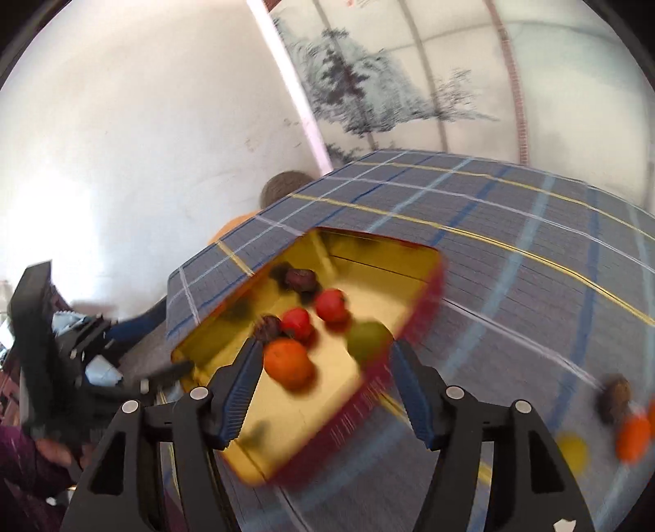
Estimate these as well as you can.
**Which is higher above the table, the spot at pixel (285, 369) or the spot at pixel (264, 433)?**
The spot at pixel (285, 369) is higher.

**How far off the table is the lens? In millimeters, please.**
It's 183 mm up.

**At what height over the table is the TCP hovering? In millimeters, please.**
I'd estimate 79 mm.

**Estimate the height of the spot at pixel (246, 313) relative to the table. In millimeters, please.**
It's 17 mm up.

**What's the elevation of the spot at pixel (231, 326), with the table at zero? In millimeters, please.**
It's 18 mm up.

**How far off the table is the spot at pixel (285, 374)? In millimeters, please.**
It's 21 mm up.

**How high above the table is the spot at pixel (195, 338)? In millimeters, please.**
It's 39 mm up.

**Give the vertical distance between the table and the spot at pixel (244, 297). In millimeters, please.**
It's 34 mm up.

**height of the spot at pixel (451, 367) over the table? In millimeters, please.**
Its height is 0 mm.

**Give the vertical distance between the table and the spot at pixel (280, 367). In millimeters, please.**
It's 27 mm up.

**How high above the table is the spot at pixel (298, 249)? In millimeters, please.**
Its height is 38 mm.

